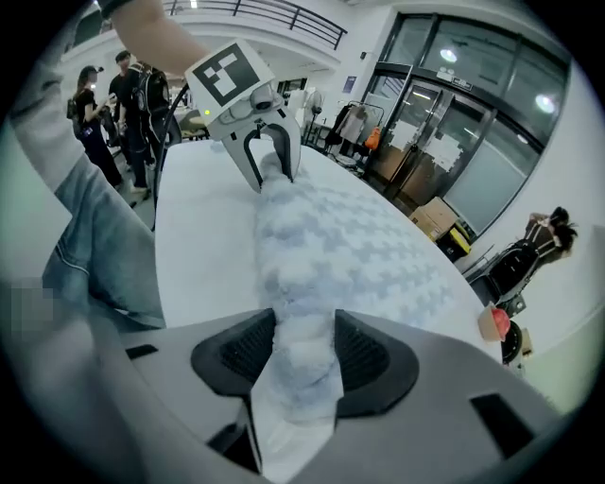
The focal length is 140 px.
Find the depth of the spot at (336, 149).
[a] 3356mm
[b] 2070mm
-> a
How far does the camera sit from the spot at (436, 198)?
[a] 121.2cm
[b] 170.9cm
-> b
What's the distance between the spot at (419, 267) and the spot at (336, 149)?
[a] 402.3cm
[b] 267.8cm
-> a
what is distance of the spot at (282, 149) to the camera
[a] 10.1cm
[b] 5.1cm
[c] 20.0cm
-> c
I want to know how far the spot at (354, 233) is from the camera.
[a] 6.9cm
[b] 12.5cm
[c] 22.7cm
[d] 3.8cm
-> c
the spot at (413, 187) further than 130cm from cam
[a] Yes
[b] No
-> a
